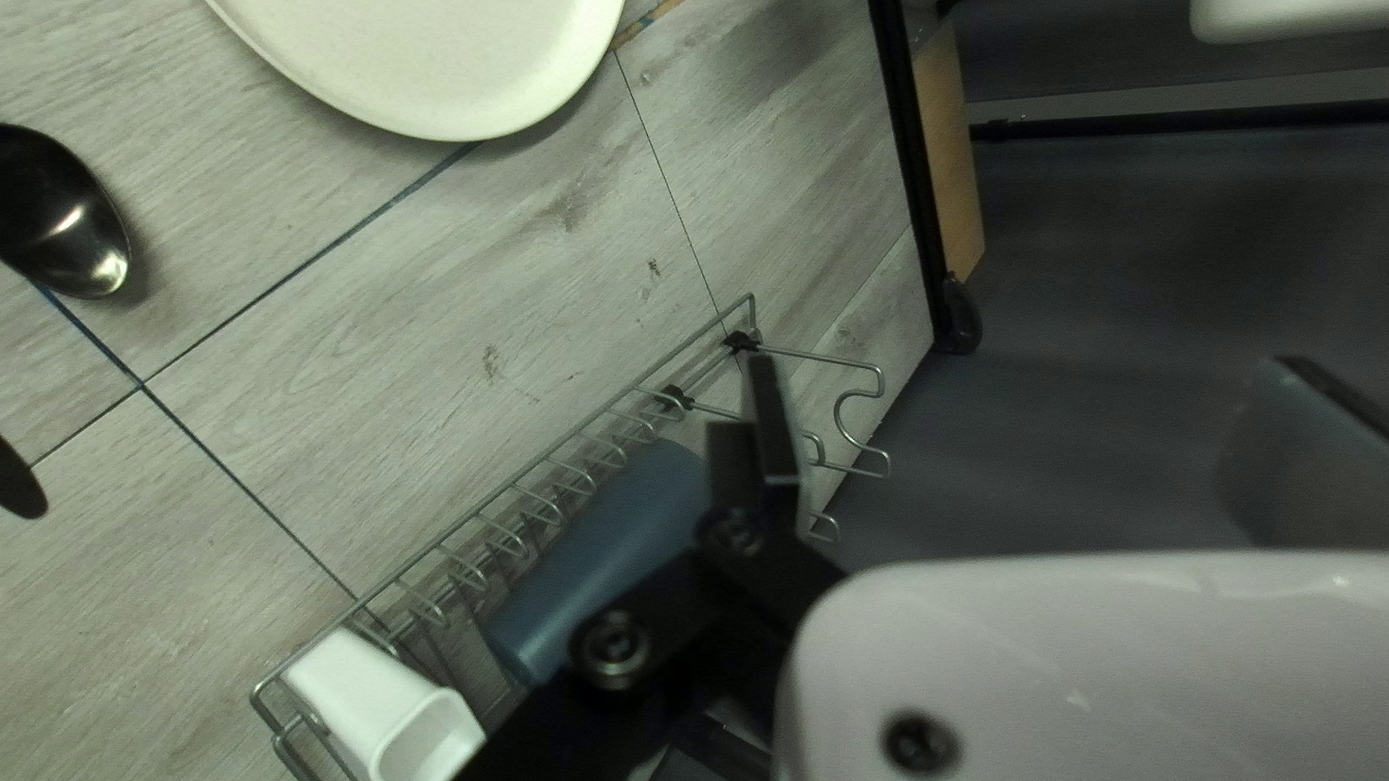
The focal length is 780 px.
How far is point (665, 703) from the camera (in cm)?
9.8
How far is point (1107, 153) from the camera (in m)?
0.939
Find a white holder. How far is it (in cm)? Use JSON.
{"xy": [402, 725], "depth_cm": 30.9}
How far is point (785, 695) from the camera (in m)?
0.077
